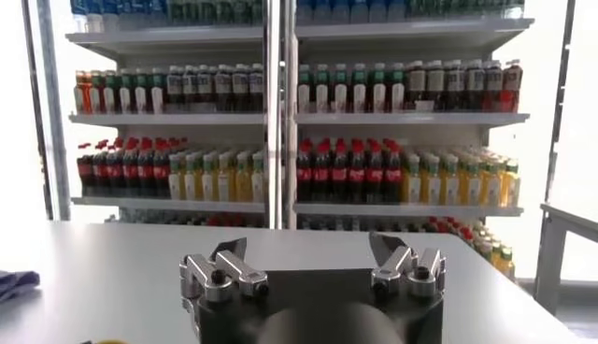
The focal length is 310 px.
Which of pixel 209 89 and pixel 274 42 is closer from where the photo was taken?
pixel 274 42

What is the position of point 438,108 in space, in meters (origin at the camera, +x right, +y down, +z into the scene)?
(0.530, -0.259, 1.202)

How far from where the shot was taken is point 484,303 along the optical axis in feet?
1.464

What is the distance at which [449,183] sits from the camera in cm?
116.7

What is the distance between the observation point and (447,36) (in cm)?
122.2

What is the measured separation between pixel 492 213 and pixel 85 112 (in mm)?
1720

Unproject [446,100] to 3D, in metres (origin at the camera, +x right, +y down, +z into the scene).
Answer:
(0.553, -0.289, 1.190)

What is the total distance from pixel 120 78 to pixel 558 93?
164.1 cm

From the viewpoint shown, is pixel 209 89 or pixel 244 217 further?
pixel 244 217

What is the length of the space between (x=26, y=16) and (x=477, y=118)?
1744 mm

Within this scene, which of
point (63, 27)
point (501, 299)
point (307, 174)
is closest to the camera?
point (501, 299)

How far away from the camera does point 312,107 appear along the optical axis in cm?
124.4

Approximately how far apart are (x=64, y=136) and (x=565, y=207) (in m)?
2.604

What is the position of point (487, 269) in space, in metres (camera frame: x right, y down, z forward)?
(0.326, 0.166, 0.543)

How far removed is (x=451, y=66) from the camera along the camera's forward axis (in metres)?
1.159

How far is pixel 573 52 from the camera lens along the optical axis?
1.052 m

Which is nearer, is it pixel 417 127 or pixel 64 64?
pixel 417 127

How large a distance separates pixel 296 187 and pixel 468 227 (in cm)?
76.1

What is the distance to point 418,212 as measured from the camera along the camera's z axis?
118.7cm

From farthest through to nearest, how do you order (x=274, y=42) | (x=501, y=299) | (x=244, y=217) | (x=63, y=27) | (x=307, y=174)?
(x=63, y=27)
(x=244, y=217)
(x=307, y=174)
(x=274, y=42)
(x=501, y=299)

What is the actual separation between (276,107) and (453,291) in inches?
32.41

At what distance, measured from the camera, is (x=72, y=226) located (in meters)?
0.756

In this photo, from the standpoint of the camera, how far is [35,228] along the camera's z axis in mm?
742
